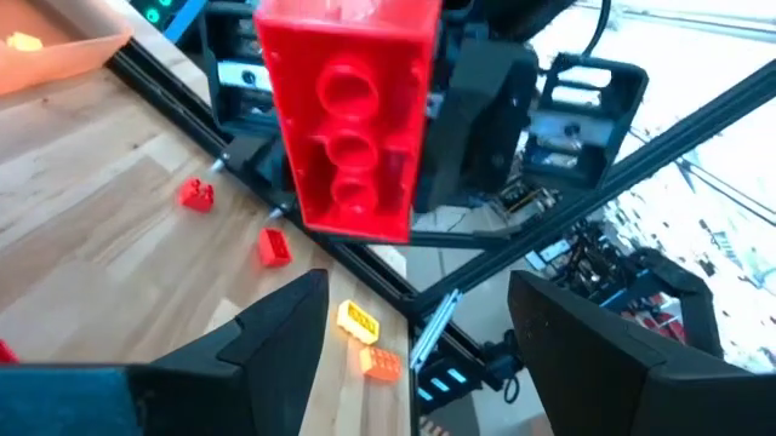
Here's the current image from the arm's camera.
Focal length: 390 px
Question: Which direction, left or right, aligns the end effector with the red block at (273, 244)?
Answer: left

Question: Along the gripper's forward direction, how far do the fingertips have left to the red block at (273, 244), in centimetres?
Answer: approximately 38.1cm

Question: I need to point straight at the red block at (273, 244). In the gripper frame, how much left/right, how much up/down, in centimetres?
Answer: left 16.6cm / down 14.9cm

